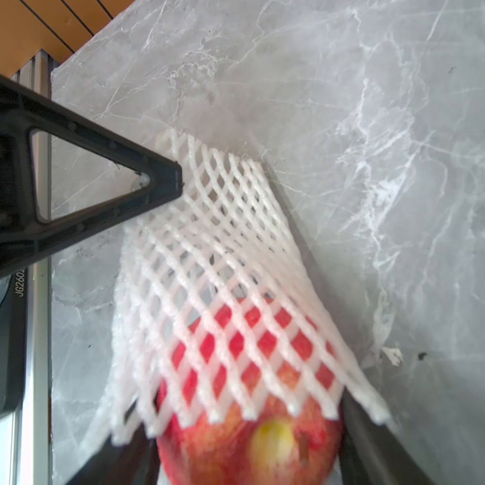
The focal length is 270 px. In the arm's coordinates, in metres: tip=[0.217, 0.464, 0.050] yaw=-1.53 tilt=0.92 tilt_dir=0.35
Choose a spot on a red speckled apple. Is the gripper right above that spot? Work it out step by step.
Red speckled apple: pixel (196, 460)
Spot straight below the gripper: (281, 384)
Error right in the image ≈ -0.003 m
Error up in the image ≈ -0.012 m
Image right, in the arm's axes = (cos(yaw), sin(yaw)) = (cos(-1.53), sin(-1.53)) = (0.041, -0.999)
Image up, in the arm's axes = (-sin(yaw), cos(yaw)) = (0.999, 0.041)
Move = error right × image right + error up × image up = -0.003 × (0.041, -0.999) + (-0.012) × (0.999, 0.041) = (-0.012, 0.003) m
New position = tip + move = (0.217, 0.464) + (-0.012, 0.003) = (0.205, 0.467) m
Length of the move = √((-0.012)² + 0.003²) = 0.012 m
Lined up (within 0.02 m)? 0.012 < 0.02, so yes
